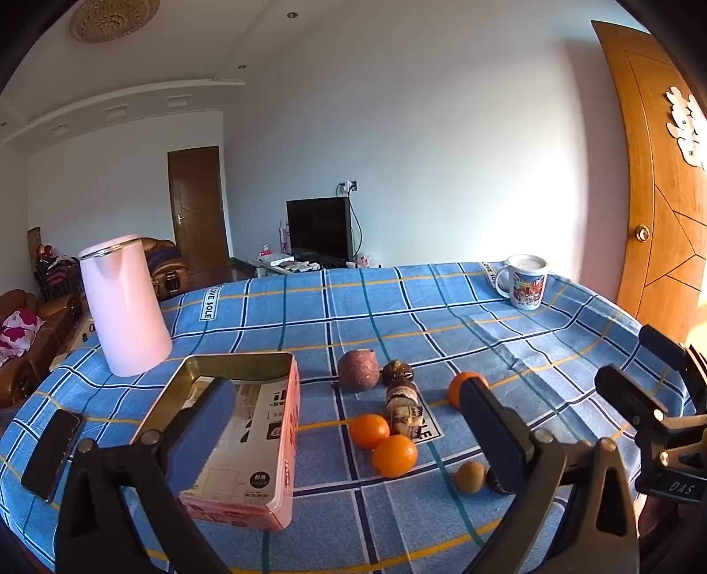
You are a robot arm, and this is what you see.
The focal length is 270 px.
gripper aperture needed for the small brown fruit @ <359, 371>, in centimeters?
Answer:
Approximately 4.6 cm.
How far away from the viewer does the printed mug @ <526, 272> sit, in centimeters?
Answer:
About 44.1 cm.
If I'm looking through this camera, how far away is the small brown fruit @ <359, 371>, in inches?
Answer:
The camera is 11.4 in from the small brown fruit @ <359, 371>.
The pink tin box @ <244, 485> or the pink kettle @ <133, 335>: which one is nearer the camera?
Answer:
The pink tin box, by the look of it.
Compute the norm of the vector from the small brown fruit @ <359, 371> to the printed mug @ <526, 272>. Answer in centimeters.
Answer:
Around 39.4 cm, point to point.
